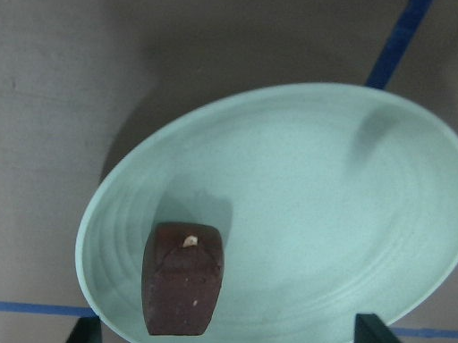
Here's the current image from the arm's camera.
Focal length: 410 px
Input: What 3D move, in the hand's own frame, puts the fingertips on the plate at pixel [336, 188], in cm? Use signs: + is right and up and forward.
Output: [6.0, 4.5, 5.7]
